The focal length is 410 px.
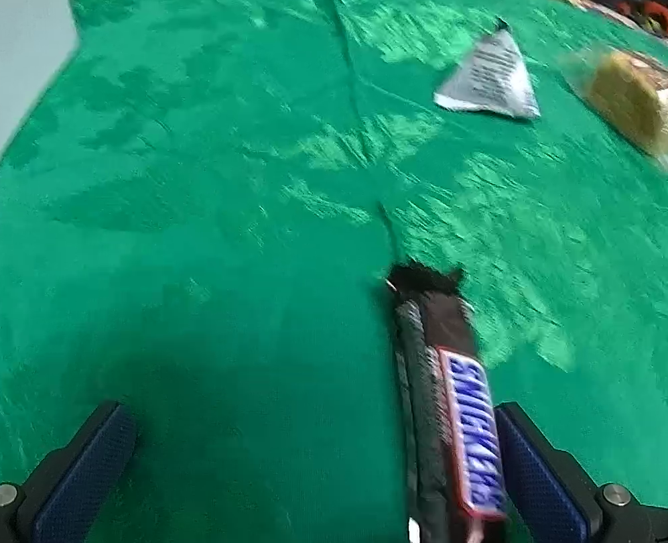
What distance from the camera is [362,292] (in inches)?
5.23

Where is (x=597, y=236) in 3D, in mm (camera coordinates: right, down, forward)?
(119, -16, 158)

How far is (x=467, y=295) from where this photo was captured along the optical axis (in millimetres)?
135

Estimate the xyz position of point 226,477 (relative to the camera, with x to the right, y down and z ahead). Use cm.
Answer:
(-2.8, 5.5, 9.8)

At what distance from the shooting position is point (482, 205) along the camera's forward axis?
160 mm

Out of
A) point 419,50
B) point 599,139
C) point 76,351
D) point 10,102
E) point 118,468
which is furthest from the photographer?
point 419,50

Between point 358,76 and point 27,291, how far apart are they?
0.628 feet

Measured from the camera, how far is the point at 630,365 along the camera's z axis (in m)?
0.124

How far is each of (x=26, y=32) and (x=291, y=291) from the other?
0.231 meters

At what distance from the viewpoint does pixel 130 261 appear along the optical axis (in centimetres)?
13.4

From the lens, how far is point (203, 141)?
0.170 metres

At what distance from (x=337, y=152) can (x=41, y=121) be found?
17.2 cm

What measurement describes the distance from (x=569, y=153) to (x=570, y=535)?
192mm

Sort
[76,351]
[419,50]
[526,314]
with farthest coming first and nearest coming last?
[419,50] → [526,314] → [76,351]

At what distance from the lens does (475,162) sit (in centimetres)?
17.5

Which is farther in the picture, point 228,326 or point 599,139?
point 599,139

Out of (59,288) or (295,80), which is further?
(295,80)

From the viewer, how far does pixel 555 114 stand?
21.2 cm

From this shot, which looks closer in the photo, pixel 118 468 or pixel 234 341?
pixel 118 468

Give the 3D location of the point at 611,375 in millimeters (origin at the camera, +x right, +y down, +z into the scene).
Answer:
(101, 36, 122)

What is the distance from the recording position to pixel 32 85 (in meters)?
0.186

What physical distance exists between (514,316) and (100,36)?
332mm

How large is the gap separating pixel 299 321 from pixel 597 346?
4.28 inches
